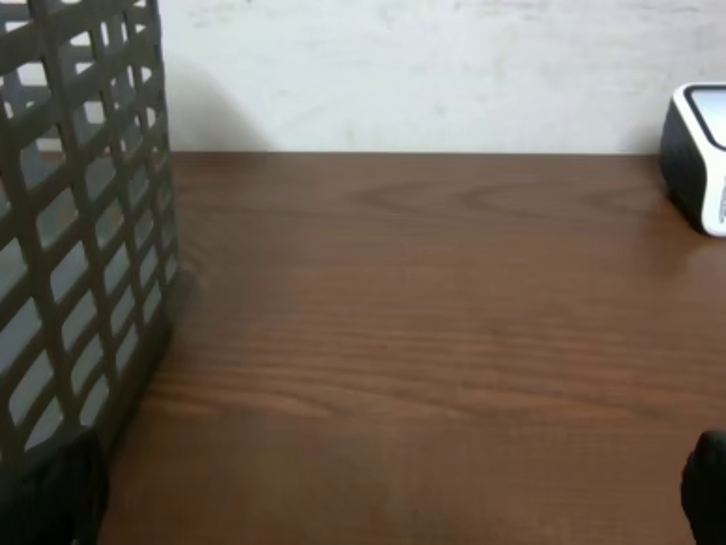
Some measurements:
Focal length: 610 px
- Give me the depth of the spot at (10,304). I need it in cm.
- 19.2 cm
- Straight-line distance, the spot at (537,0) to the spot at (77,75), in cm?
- 44.2 cm
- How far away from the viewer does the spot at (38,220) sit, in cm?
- 20.8 cm
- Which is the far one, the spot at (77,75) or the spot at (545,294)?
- the spot at (545,294)
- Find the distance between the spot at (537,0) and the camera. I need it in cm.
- 53.1 cm
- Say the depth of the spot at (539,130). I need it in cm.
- 59.6 cm
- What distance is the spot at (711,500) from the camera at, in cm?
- 8.7 cm
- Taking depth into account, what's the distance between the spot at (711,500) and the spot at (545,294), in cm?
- 33.1 cm
